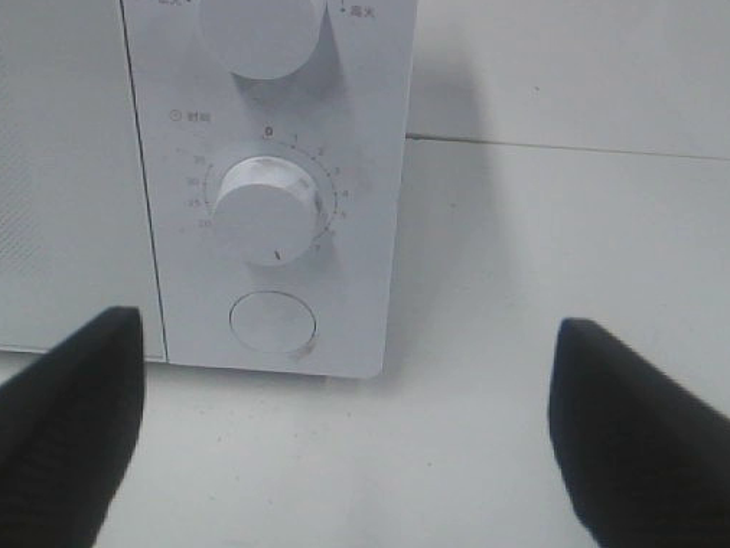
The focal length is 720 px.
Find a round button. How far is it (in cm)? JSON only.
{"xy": [273, 323], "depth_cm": 29.5}
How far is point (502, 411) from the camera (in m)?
0.313
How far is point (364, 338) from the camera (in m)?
0.298
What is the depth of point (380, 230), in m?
0.270
